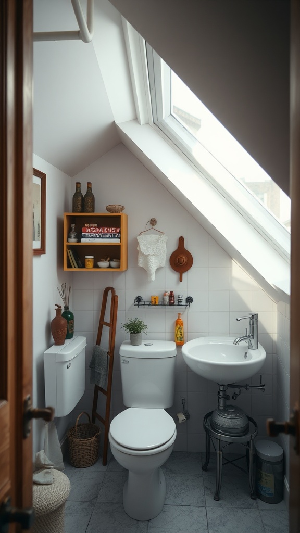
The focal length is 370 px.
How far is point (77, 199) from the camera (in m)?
2.701
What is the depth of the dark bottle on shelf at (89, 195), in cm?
270.7
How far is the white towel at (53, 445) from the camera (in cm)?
238.1
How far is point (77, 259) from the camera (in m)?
2.762
